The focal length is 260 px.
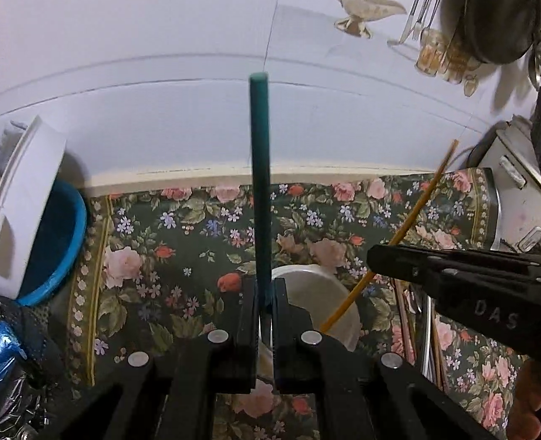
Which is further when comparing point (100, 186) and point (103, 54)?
point (100, 186)

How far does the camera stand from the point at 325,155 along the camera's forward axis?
0.382m

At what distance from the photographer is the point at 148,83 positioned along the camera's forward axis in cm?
23.1

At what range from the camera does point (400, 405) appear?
0.152 ft

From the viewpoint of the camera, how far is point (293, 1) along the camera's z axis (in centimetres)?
19.8

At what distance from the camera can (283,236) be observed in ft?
1.137

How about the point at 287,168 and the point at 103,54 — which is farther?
the point at 287,168

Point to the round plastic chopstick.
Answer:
(260, 185)

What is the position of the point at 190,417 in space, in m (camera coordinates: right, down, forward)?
(-0.018, 0.046, 0.045)

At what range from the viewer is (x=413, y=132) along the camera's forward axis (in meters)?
0.385

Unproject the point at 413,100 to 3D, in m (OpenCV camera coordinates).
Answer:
(0.228, -0.189, 0.332)

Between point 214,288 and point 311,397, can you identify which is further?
point 214,288

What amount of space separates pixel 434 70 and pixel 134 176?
0.474 meters

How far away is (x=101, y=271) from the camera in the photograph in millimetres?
257

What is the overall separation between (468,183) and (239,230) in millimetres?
447

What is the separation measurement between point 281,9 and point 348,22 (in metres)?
0.083

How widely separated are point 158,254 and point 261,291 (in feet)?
0.746

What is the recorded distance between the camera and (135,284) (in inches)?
10.20
